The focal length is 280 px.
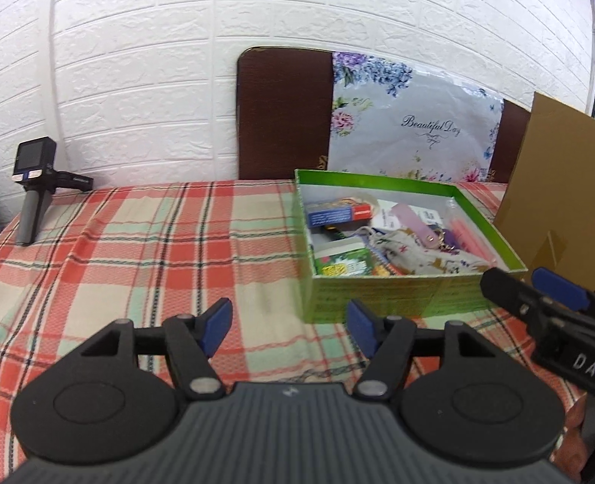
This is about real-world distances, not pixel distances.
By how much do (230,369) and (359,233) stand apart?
0.742 ft

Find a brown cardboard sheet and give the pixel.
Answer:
[554,191]

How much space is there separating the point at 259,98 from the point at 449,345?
1.550 ft

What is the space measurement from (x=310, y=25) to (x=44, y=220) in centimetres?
58.4

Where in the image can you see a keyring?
(414, 221)

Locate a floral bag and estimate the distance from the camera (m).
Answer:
(410,122), 0.512 m

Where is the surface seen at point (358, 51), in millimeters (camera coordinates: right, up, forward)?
(116, 351, 431)

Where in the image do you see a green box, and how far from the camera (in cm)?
[410, 297], 25.7 cm

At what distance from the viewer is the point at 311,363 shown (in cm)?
23.3

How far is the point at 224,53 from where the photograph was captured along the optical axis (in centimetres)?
39.2

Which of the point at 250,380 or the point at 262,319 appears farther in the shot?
the point at 262,319

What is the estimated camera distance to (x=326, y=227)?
37.3cm

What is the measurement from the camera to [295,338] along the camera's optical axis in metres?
0.253

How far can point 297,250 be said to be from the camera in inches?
13.72

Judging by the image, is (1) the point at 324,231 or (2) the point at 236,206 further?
(2) the point at 236,206

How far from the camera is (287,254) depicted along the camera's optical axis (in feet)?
1.145

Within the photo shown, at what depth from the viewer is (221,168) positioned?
51.7 centimetres

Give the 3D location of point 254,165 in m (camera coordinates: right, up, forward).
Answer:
(-0.080, 0.142, 0.512)

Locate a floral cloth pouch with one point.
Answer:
(410, 251)

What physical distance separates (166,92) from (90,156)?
20.3cm

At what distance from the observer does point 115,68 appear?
350 mm

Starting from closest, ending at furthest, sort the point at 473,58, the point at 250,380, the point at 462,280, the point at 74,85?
the point at 250,380 < the point at 462,280 < the point at 74,85 < the point at 473,58
